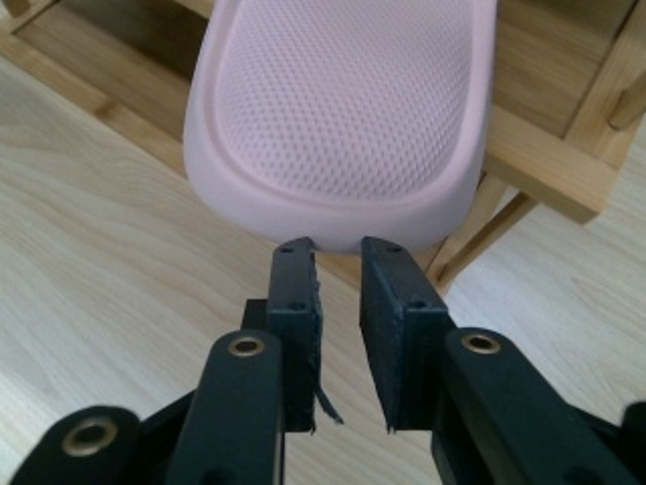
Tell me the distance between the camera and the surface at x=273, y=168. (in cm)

About 13.5 cm from the camera.

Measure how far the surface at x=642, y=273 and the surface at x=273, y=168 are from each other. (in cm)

~34.3 cm

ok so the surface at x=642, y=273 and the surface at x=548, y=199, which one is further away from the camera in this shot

The surface at x=642, y=273 is further.

